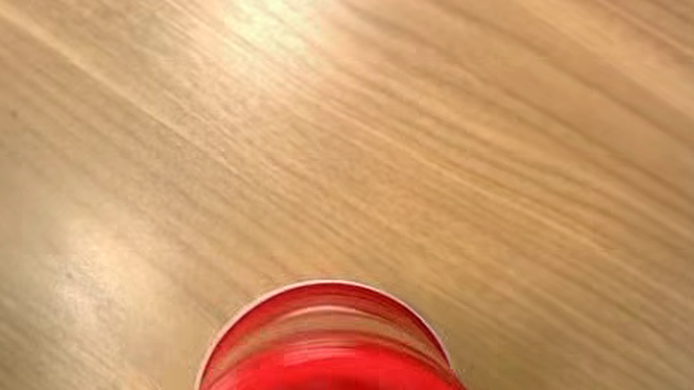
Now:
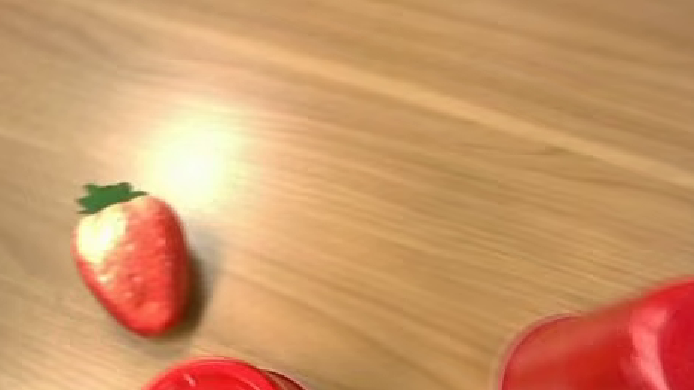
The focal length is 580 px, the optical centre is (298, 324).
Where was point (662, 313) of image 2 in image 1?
out of view
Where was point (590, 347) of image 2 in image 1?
out of view
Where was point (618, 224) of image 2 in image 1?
out of view
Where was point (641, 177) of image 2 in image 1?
out of view
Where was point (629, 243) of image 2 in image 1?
out of view
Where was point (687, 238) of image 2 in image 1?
out of view
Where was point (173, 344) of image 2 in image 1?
out of view
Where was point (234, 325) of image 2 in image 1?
out of view
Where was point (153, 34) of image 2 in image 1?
out of view
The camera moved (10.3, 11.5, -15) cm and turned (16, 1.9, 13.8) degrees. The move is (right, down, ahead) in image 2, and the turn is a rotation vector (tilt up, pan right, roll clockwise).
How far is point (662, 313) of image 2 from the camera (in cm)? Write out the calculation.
In image 1: out of view, so can't triangulate
Estimated depth ≈ 21.3 cm
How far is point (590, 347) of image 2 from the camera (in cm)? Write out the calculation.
In image 1: out of view, so can't triangulate
Estimated depth ≈ 24.1 cm
